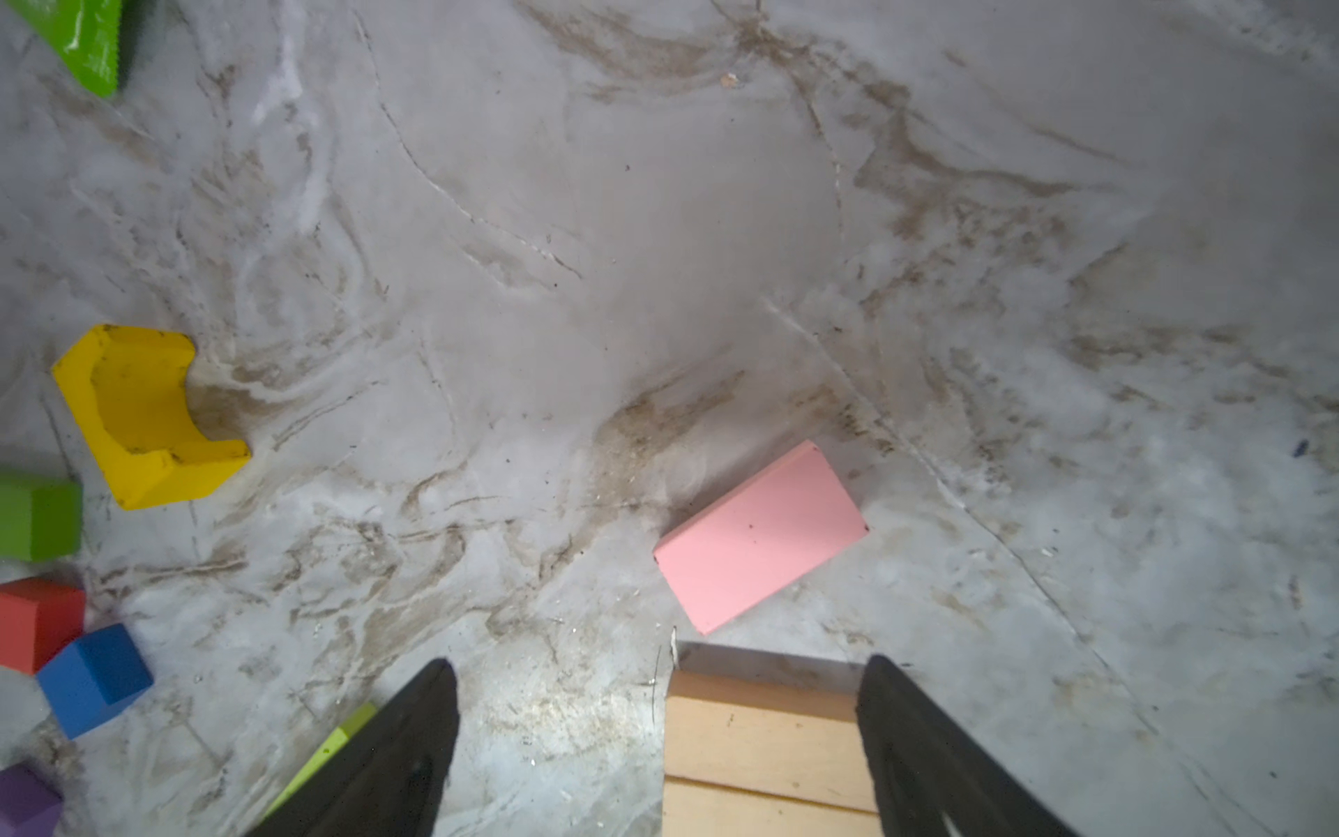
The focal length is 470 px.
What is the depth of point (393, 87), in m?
0.175
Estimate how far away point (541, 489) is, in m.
0.169
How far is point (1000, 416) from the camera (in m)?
0.143
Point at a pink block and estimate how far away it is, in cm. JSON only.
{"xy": [788, 518], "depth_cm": 14.1}
